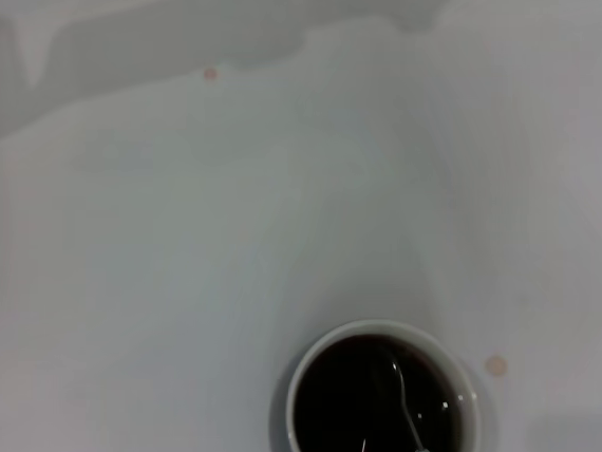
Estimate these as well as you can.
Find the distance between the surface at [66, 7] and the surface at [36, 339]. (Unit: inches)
About 8.6 in apart.
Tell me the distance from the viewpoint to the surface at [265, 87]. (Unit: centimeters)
About 41.1 cm from the camera.
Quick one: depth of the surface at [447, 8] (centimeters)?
I'd estimate 44.1 cm.
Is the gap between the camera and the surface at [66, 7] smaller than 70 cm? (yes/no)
yes
